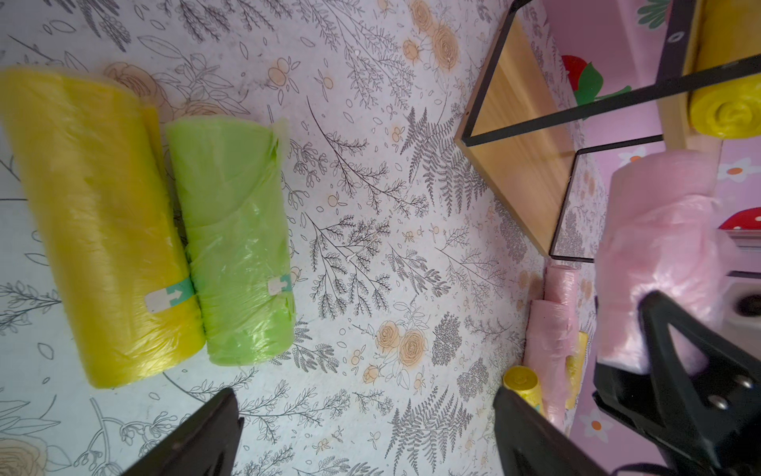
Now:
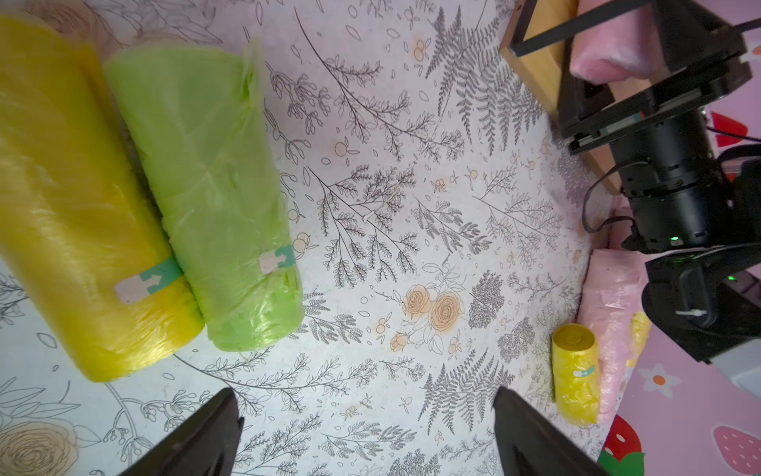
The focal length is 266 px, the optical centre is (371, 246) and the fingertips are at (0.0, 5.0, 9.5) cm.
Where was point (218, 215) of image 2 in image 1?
[240, 244]
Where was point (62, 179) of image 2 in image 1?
[125, 204]
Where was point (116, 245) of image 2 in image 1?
[152, 261]
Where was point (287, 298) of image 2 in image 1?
[286, 318]
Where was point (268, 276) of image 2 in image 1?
[273, 297]
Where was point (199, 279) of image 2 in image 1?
[213, 296]
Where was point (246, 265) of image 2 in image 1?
[257, 287]
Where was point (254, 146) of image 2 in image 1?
[274, 193]
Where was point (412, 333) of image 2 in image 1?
[382, 366]
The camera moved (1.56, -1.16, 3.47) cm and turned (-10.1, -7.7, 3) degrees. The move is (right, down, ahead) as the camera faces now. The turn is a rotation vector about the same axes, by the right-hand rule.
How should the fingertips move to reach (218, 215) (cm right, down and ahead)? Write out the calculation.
In image 1: (240, 244)
Lens distortion: small
With the camera's turn undone = (240, 244) rotated by (10.1, 7.7, -3) degrees = (279, 204)
Disparity in x = 279 - 218 = 61 px
Pixels from centre = 279 - 371 = -92 px
Depth = (focal length * move right - pixels from centre * move ahead) / disparity = (266 * 1.56 - (-92) * 3.47) / 61 = (414.96 - (-319.24)) / 61 = 734.2 / 61 = 12.0 cm
Right of the camera = (x - centre x) * depth / focal length = (218 - 371) * 12.0 / 266 = -6.9 cm
Down from the camera = (y - centre y) * depth / focal length = (215 - 246) * 12.0 / 266 = -1.4 cm
From the fingertips = (right, down, depth) - fingertips = (-6.9, -1.4, 12.0) - (0.0, 5.0, 9.5) = (-6.9, -6.4, 2.5) cm
Between the fingers? no
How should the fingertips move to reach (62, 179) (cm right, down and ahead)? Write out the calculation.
In image 1: (125, 204)
Lens distortion: small
With the camera's turn undone = (125, 204) rotated by (10.1, 7.7, -3) degrees = (174, 173)
Disparity in x = 174 - 62 = 112 px
Pixels from centre = 174 - 371 = -197 px
Depth = (focal length * move right - pixels from centre * move ahead) / disparity = (266 * 1.56 - (-197) * 3.47) / 112 = (414.96 - (-683.59)) / 112 = 1098.55 / 112 = 9.8 cm
Right of the camera = (x - centre x) * depth / focal length = (62 - 371) * 9.8 / 266 = -11.4 cm
Down from the camera = (y - centre y) * depth / focal length = (179 - 246) * 9.8 / 266 = -2.5 cm
From the fingertips = (right, down, depth) - fingertips = (-11.4, -2.5, 9.8) - (0.0, 5.0, 9.5) = (-11.4, -7.5, 0.3) cm
Between the fingers? no
